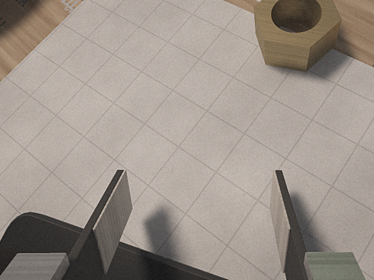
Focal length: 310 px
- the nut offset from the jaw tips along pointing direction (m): 0.04
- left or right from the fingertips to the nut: right
